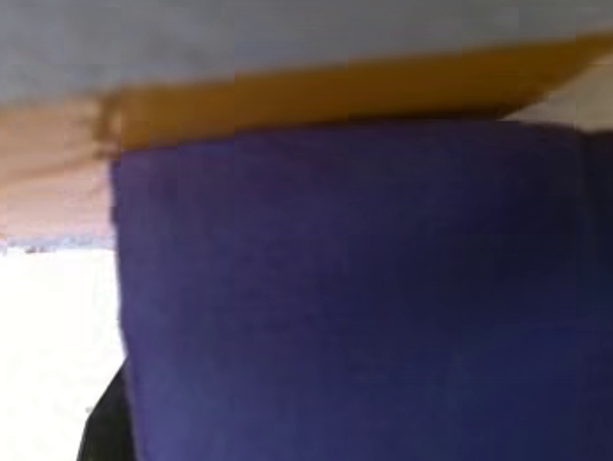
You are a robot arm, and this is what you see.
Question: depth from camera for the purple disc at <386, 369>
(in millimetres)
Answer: 52 mm

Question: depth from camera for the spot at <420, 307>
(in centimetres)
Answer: 5.1 cm

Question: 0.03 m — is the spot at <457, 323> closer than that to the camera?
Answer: no

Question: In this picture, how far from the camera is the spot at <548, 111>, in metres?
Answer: 0.057 m

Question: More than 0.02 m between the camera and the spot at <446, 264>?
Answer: yes

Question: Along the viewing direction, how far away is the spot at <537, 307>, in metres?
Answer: 0.052 m

